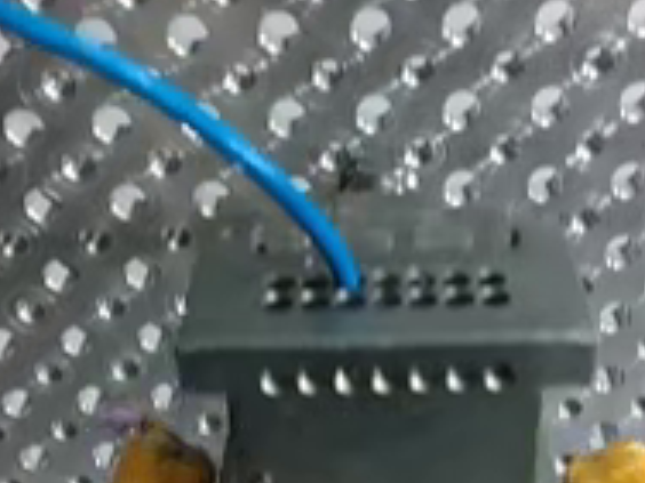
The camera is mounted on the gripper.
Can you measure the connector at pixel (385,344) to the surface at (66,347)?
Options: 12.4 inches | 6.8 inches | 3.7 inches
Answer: 6.8 inches
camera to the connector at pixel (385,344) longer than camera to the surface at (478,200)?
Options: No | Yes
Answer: No
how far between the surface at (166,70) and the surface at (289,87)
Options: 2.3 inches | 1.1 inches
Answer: 1.1 inches
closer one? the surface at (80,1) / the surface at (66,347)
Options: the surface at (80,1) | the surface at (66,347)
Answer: the surface at (80,1)
